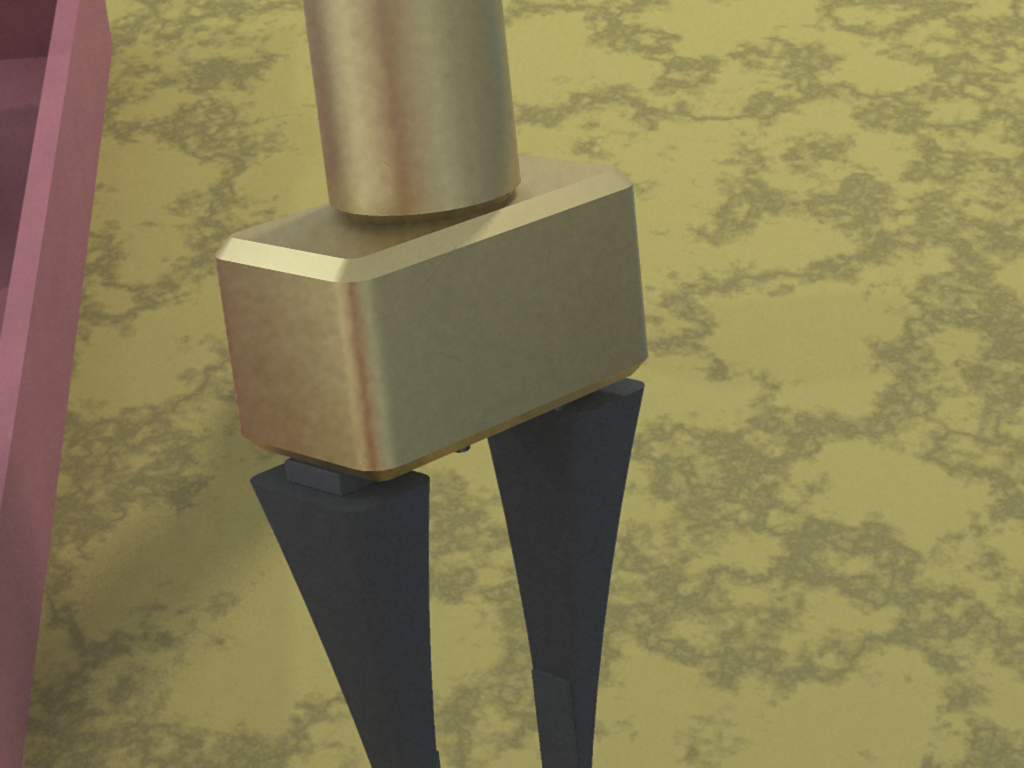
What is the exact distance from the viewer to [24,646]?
34.02 inches

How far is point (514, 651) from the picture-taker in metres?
0.878

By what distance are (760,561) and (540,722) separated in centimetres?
25.8

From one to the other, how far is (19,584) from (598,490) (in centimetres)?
30.4

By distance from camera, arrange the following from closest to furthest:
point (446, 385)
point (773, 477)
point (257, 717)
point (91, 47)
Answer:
1. point (446, 385)
2. point (257, 717)
3. point (773, 477)
4. point (91, 47)

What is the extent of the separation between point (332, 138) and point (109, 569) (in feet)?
1.251

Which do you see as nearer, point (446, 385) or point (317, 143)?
point (446, 385)

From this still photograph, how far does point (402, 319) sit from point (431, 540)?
1.226ft

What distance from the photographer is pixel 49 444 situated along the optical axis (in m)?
0.952

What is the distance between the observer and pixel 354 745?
84.4cm

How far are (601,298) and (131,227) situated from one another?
54.1 cm

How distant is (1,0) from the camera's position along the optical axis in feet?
3.978

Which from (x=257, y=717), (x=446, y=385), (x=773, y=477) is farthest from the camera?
(x=773, y=477)

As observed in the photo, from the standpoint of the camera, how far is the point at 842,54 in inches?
47.70

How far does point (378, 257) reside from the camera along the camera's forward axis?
22.01 inches

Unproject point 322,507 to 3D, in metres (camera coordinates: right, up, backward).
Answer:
(-0.046, -0.030, -0.580)

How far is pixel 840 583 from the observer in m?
0.901

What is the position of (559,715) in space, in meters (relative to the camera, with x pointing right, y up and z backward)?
(0.013, -0.092, -0.664)

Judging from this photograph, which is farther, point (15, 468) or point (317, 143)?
point (317, 143)

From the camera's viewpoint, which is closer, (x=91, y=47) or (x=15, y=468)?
(x=15, y=468)

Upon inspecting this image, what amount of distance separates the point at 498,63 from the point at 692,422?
0.419 m

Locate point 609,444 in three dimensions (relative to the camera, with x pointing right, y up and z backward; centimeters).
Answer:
(2.6, -1.6, -63.6)

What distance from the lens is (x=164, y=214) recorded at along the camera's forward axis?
3.668ft
